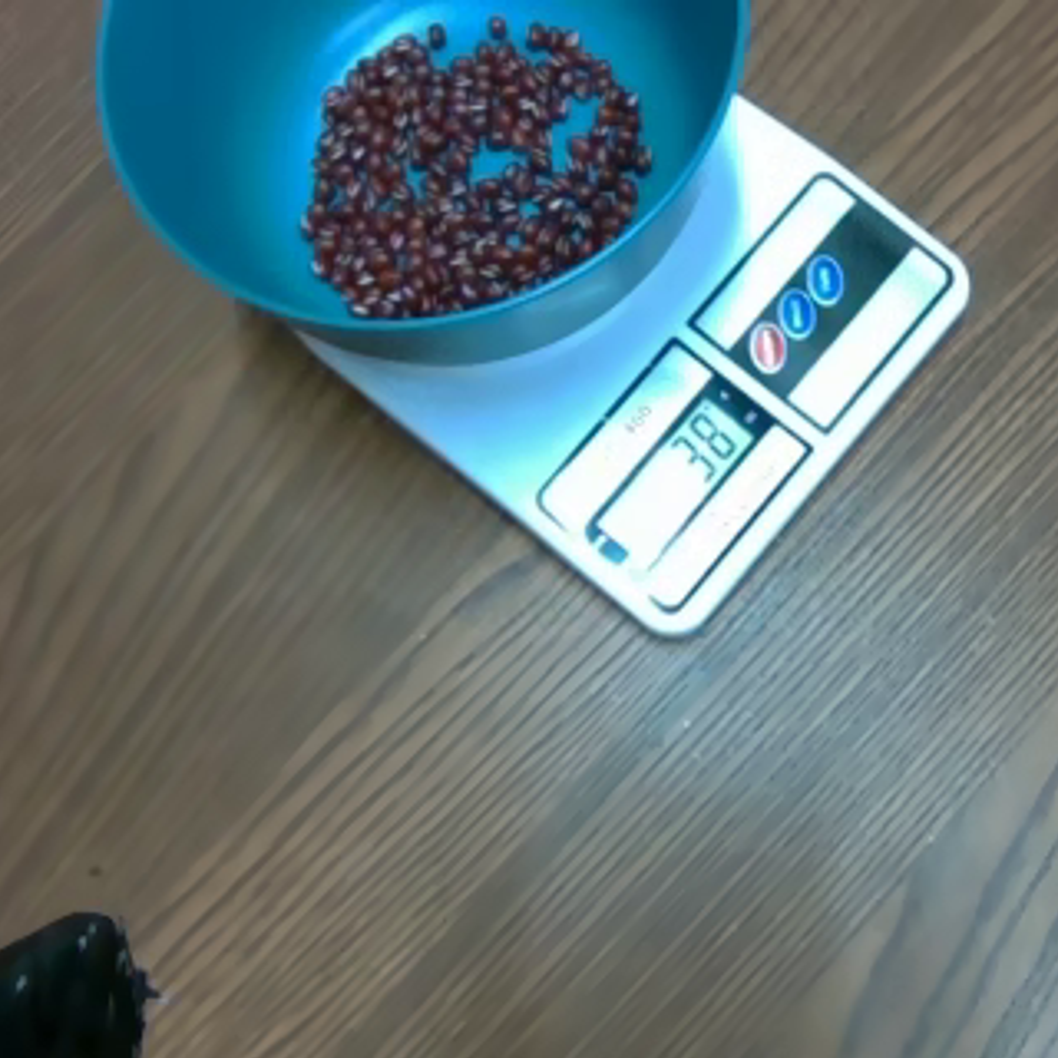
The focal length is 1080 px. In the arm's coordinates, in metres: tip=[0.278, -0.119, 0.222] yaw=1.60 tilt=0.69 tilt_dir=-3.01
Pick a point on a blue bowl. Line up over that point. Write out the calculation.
Blue bowl: at (219, 67)
Spot straight below the gripper: (725, 887)
Error right in the picture ≈ -0.142 m
Error up in the picture ≈ 0.229 m
Picture right, in the arm's axes = (cos(yaw), sin(yaw)) = (cos(1.60), sin(1.60)) = (-0.029, 1.000)
Picture up, in the arm's axes = (-sin(yaw), cos(yaw)) = (-1.000, -0.029)
Move = error right × picture right + error up × picture up = -0.142 × (-0.029, 1.000) + 0.229 × (-1.000, -0.029) = (-0.225, -0.149) m
New position = tip + move = (0.278, -0.119) + (-0.225, -0.149) = (0.053, -0.268) m
Length of the move = √((-0.225)² + (-0.149)²) = 0.270 m
Lined up already (within 0.02 m)? 0.270 ≥ 0.02, so no
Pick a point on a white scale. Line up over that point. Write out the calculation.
White scale: at (652, 434)
Spot straight below the gripper: (725, 887)
Error right in the picture ≈ -0.020 m
Error up in the picture ≈ 0.134 m
Picture right, in the arm's axes = (cos(yaw), sin(yaw)) = (cos(1.60), sin(1.60)) = (-0.029, 1.000)
Picture up, in the arm's axes = (-sin(yaw), cos(yaw)) = (-1.000, -0.029)
Move = error right × picture right + error up × picture up = -0.020 × (-0.029, 1.000) + 0.134 × (-1.000, -0.029) = (-0.133, -0.024) m
New position = tip + move = (0.278, -0.119) + (-0.133, -0.024) = (0.145, -0.143) m
Length of the move = √((-0.133)² + (-0.024)²) = 0.135 m
Lined up already (within 0.02 m)? 0.135 ≥ 0.02, so no
